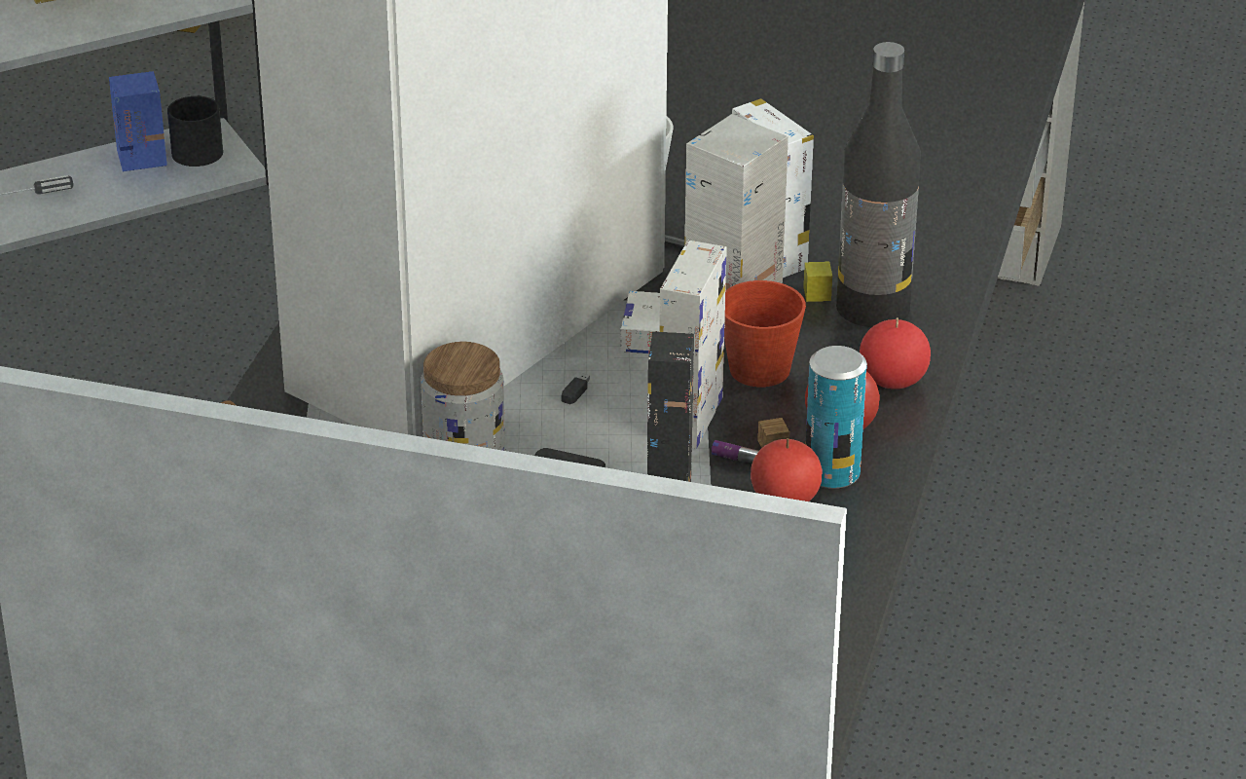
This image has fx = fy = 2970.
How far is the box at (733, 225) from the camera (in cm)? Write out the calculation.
Physical size ≈ 16.9 cm
Endpoints: (731, 286), (738, 117)
Size in pixels = √((738 − 731)² + (286 − 117)²) = 169 px
Distance from the camera = focal length × physical size / size in pixels = 2970 × 16.9 / 169 = 297.0 cm
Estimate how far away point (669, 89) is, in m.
3.432
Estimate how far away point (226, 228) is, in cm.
455.9
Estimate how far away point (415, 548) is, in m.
2.342
